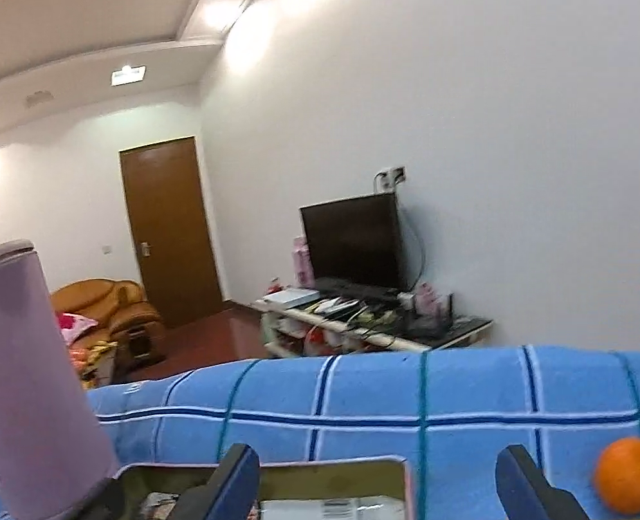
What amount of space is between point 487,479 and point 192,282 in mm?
4426

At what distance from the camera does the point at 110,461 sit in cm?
30.0

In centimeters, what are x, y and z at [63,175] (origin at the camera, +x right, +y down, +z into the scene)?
(-279.4, -107.0, 359.7)

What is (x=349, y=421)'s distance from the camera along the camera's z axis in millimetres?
265

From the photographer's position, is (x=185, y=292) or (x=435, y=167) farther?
(x=185, y=292)

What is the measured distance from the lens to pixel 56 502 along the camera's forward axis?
0.228 m

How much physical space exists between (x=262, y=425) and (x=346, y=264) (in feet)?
5.747

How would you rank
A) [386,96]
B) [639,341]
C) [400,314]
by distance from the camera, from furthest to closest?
[386,96] > [400,314] > [639,341]

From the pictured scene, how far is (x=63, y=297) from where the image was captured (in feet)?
10.484

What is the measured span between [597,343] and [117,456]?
1.351 metres

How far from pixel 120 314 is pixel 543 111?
3369 millimetres

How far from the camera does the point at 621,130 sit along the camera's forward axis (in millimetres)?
888

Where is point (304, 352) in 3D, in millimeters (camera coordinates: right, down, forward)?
(-90, 511, 2167)

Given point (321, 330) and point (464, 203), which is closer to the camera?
point (464, 203)

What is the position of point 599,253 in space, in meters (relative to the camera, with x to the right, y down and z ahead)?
(0.868, -0.065, 1.028)

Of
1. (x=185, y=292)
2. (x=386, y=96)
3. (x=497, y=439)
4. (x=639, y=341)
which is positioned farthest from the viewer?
(x=185, y=292)

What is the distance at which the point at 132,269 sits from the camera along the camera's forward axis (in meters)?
4.009

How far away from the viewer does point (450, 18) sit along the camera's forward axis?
4.380ft

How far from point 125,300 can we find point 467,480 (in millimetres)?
3725

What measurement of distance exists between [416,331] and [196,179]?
3.680m

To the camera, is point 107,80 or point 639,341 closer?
point 639,341

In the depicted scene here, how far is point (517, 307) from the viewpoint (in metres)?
1.338

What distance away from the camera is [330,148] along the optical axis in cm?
221.7
